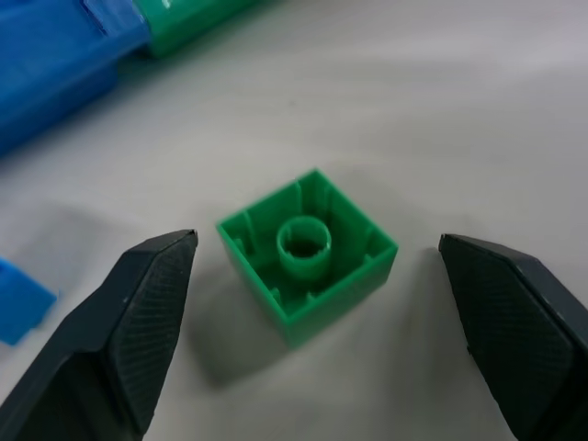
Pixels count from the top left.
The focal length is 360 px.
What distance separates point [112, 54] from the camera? Looks like 14.6 cm.
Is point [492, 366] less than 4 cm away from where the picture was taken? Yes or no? no
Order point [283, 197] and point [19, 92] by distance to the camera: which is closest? The closer one is point [283, 197].
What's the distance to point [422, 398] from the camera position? 8.7 cm or so.
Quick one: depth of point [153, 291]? I'd estimate 7.1 cm.
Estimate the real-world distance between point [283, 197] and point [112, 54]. Straight line: 10.3 cm.
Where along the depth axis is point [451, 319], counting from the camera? I'd say 9.8 cm.
